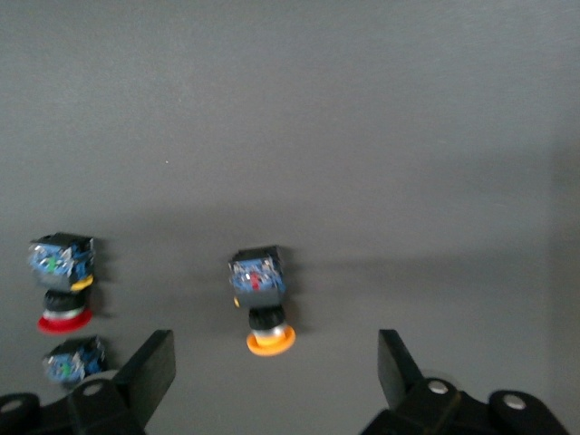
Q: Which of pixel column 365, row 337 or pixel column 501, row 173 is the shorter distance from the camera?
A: Pixel column 501, row 173.
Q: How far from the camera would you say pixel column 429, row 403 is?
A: 9.7 cm.
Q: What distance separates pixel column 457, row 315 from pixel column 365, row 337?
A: 7.6 cm.
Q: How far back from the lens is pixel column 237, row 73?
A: 25.0 cm.
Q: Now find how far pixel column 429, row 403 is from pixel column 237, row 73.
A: 23.1 cm.
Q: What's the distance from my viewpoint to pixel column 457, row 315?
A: 28.3 cm.
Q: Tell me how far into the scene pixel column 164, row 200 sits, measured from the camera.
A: 28.3 cm.
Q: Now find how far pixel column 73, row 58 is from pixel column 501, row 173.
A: 32.5 cm.
